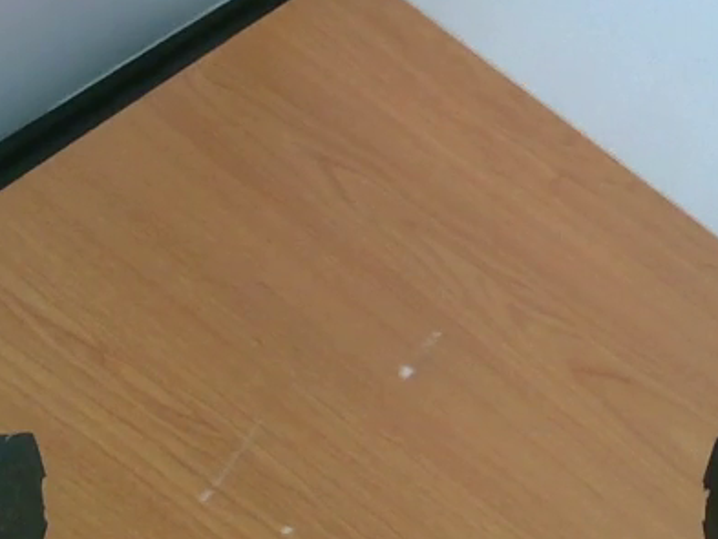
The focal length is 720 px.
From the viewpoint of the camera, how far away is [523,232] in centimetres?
49.1

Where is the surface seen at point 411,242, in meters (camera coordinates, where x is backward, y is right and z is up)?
(-0.450, 0.033, 0.018)

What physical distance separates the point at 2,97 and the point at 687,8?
441 mm

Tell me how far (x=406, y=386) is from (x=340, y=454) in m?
0.056

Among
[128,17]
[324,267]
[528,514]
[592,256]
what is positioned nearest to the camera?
[528,514]

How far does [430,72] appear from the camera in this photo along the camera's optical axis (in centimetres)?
54.5

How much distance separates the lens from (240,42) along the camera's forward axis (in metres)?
0.484

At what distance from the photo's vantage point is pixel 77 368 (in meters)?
0.335

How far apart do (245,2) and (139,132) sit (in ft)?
0.644

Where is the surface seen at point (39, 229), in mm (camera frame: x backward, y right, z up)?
(-362, -162, 20)

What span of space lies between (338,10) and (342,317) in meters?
0.266

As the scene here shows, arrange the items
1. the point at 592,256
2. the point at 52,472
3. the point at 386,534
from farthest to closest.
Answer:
the point at 592,256, the point at 386,534, the point at 52,472

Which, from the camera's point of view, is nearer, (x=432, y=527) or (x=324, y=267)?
(x=432, y=527)

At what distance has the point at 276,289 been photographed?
39.6 centimetres

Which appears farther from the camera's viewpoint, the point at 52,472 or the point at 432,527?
the point at 432,527

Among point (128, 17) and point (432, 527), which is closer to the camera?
point (432, 527)

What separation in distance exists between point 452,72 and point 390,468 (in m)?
0.322

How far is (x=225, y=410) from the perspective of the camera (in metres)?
0.351

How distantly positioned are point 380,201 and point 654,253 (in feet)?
0.735

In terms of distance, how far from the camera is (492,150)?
52.4cm

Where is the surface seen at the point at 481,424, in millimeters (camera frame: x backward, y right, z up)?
(-401, 68, -86)

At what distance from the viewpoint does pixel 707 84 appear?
500mm

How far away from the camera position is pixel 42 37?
394mm
